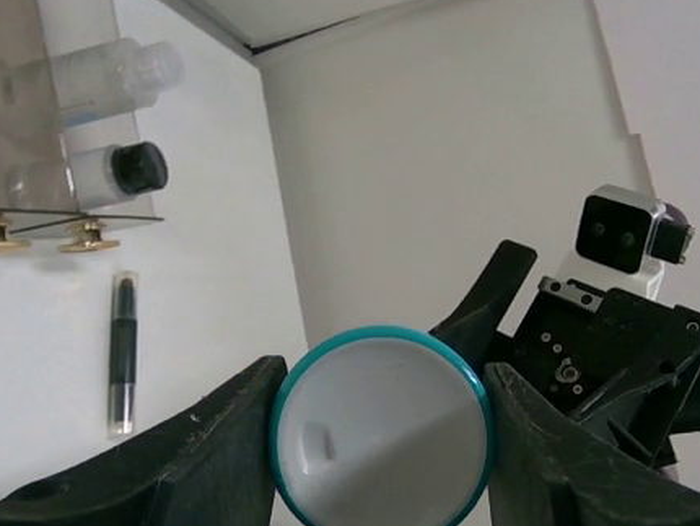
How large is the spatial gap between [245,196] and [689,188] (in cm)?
53.1

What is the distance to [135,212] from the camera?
0.435 m

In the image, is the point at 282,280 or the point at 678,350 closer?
the point at 678,350

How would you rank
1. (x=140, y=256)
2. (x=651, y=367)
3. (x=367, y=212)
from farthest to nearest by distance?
1. (x=367, y=212)
2. (x=140, y=256)
3. (x=651, y=367)

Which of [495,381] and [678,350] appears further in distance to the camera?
[678,350]

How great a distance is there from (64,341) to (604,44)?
0.706m

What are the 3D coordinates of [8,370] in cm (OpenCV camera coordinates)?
(-19.8, 6.3, 38.3)

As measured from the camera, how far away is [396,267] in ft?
2.880

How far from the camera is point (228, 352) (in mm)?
637

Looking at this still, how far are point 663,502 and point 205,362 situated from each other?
1.827 ft

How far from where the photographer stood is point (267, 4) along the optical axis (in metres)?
0.807

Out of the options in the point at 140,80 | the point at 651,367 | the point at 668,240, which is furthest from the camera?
the point at 140,80

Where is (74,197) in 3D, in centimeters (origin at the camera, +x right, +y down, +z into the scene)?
(-15.4, -3.6, 37.2)

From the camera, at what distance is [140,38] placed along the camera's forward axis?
1.967 ft

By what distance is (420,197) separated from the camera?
34.11 inches

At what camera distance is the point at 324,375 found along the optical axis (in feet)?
0.397

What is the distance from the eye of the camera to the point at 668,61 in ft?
2.488

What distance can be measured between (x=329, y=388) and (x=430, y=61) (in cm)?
80.2

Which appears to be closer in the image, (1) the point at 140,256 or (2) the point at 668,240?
(2) the point at 668,240

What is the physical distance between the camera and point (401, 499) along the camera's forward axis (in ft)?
0.386

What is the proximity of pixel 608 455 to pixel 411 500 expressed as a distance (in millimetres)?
44

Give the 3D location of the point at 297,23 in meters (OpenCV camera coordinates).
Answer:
(-0.068, -0.317, 0.871)

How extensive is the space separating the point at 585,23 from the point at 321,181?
1.320ft
